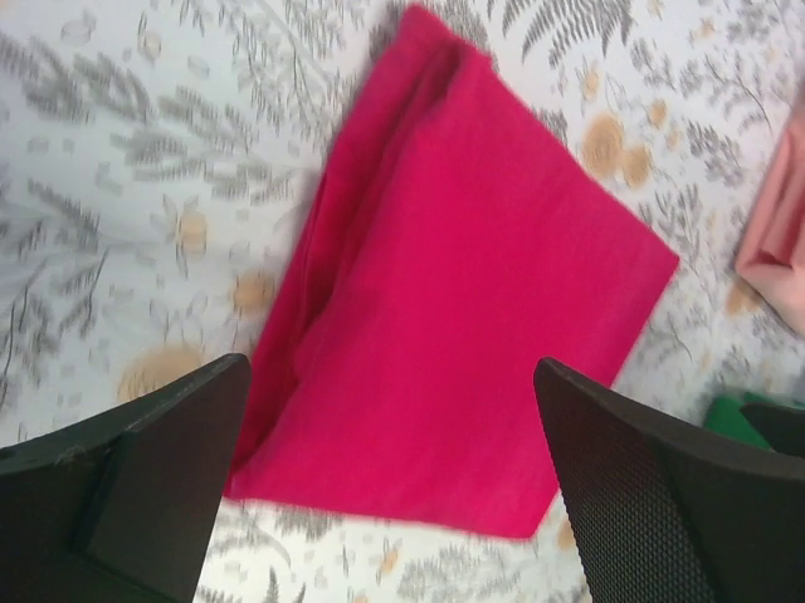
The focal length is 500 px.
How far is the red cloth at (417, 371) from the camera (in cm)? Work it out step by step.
True span ≈ 21.6 cm
Edges: (343, 512), (545, 129)
Span in the image = √((545 - 343)² + (512 - 129)²) = 433 px
Distance from the camera = focal length × true span / span in the image = 500 × 21.6 / 433 = 24.9 cm
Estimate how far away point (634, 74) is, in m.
0.311
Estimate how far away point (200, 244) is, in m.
0.204
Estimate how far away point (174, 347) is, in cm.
21.0
